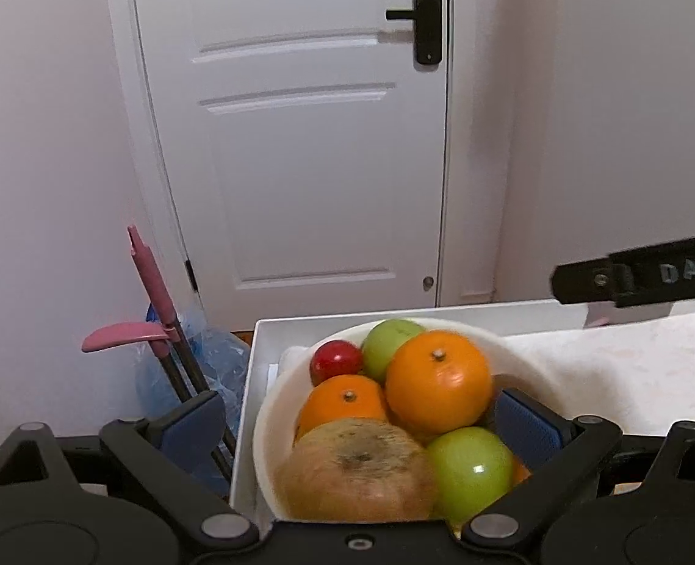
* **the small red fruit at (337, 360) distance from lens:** 29.4 cm
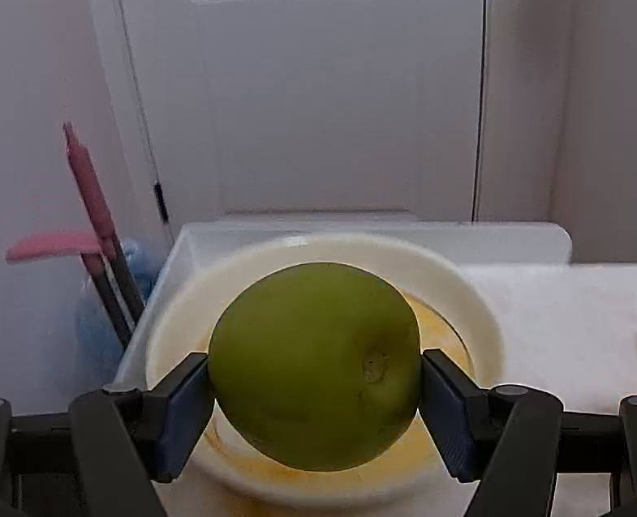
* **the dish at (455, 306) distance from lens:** 36.7 cm
